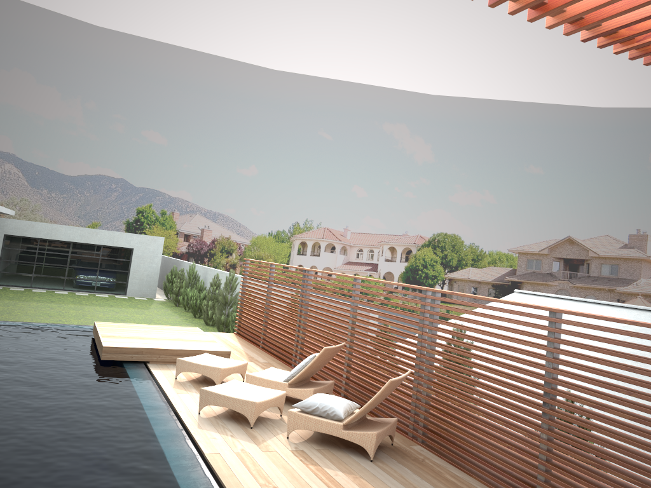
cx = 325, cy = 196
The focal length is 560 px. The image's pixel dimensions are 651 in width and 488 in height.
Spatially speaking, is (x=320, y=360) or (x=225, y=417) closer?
(x=225, y=417)

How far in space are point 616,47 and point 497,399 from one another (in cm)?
377

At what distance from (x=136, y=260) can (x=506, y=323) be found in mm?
16922

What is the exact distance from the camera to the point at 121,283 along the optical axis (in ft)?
82.1

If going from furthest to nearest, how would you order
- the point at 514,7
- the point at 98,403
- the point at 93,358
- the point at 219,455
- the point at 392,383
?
the point at 93,358
the point at 98,403
the point at 392,383
the point at 219,455
the point at 514,7

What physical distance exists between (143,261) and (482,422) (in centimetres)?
2216

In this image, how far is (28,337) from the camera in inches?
384

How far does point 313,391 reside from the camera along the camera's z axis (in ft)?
23.4

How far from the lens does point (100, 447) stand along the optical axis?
5139mm

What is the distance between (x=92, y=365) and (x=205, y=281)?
13.6 metres

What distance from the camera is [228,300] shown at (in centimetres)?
1686

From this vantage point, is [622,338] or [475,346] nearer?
[475,346]

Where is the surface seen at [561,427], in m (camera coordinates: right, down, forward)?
(1.95, 1.90, 4.63)

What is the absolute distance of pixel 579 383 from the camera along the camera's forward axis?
34.8 feet

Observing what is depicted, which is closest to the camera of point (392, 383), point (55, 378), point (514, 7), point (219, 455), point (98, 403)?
point (514, 7)

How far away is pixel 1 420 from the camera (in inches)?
218

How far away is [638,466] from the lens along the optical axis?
13.3 ft

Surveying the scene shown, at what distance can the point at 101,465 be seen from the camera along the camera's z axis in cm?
474

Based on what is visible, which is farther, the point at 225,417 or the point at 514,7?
the point at 225,417

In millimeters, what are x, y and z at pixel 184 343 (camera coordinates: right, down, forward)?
(-2406, 2494, 9555)

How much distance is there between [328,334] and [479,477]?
3.62 metres

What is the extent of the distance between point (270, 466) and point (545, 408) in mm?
2501

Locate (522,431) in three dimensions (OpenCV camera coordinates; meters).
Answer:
(1.75, 2.09, 5.00)
